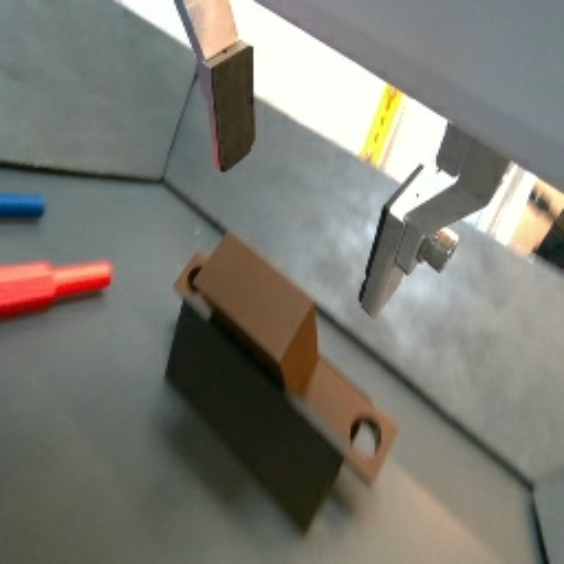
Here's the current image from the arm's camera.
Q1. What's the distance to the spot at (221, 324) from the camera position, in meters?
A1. I'd say 0.212 m.

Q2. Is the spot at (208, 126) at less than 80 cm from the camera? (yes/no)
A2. Yes.

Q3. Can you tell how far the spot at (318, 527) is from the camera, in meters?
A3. I'd say 0.200 m.

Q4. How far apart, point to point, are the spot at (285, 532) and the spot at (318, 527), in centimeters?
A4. That's roughly 2.3 cm.

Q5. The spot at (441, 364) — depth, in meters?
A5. Approximately 0.386 m.

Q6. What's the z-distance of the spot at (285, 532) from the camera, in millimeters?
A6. Roughly 189 mm.

